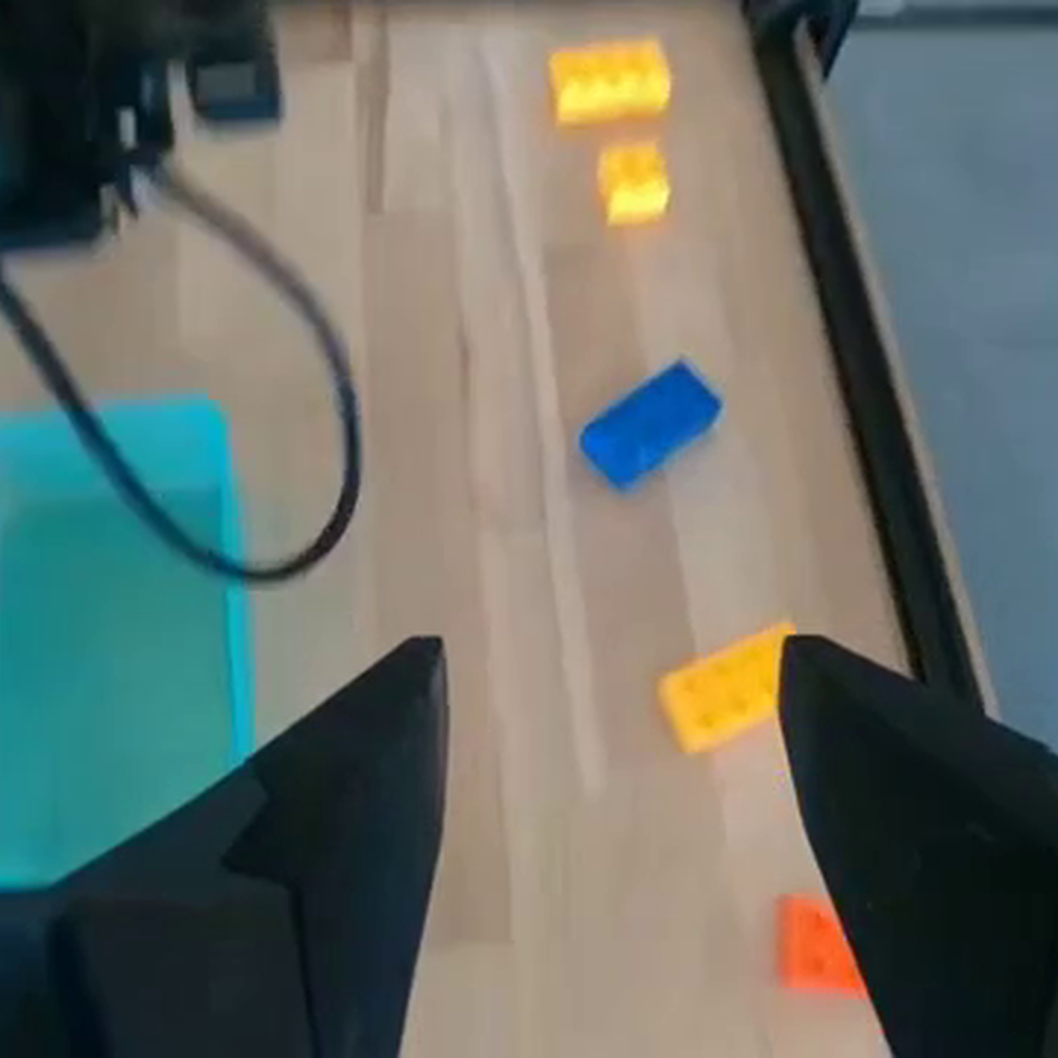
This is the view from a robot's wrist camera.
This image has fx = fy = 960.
Is the blue block at (665, 412) less wide than 0.02 metres? -> No
Move the yellow block at (724, 689), not the camera: which way, horizontally, gets it centred in the image? -> Left
Looking at the frame, which way is the blue block at (665, 412) from the square orange block at (633, 166), up or down? -> Down
As the camera sees it, how much left or right, up or down, and forward or back does the yellow block at (724, 689) need to travel to get to the square orange block at (633, 166)? Answer in m. -> 0.028 metres left / 0.265 metres up / 0.100 metres forward
